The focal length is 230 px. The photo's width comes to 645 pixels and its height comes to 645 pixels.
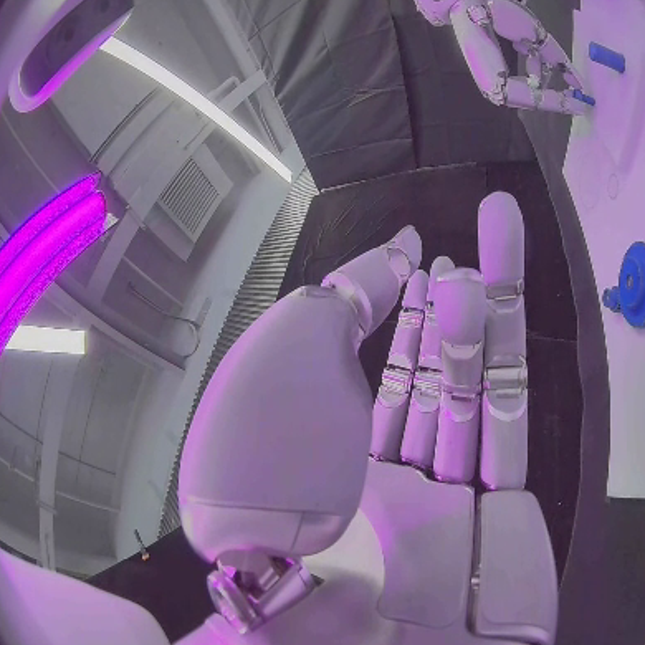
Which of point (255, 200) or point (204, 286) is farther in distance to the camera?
point (255, 200)

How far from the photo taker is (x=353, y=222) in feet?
3.982

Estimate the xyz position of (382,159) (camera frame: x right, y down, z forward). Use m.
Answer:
(0.345, -0.805, 1.207)

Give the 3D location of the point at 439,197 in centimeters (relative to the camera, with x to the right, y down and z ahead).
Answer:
(56.7, -51.1, 95.7)

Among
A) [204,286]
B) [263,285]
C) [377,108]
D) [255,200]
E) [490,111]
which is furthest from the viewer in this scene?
[255,200]

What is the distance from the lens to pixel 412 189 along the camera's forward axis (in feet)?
3.556

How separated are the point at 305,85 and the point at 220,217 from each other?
138.6 centimetres

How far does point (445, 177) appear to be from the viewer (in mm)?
990

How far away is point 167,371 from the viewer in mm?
1551

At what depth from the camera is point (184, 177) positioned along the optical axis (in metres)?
1.688

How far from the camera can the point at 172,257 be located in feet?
5.760

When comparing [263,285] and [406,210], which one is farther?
[263,285]

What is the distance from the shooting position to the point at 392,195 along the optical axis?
1140 millimetres

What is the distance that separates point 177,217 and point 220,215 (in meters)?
0.468

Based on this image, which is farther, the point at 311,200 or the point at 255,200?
the point at 255,200

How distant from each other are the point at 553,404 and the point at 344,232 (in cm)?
113.9

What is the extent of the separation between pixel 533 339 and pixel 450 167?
35.04 inches

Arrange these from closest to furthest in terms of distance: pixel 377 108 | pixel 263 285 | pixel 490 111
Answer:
1. pixel 490 111
2. pixel 377 108
3. pixel 263 285

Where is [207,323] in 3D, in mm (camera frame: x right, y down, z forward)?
(-851, 1, 1562)

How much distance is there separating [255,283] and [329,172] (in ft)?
2.618

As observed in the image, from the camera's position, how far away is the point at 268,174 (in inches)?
90.42

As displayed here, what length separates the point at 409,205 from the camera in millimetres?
1040

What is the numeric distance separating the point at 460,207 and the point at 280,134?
2.660m
